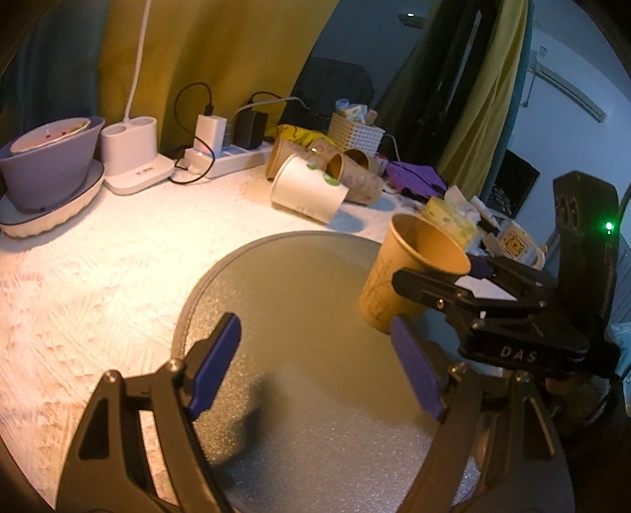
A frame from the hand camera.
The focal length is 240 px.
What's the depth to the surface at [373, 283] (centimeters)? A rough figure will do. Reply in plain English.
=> Looks like 18 cm.
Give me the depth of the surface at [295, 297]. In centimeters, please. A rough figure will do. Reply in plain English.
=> I'd say 19 cm.
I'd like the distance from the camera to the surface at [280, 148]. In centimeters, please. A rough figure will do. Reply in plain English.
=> The depth is 32 cm.
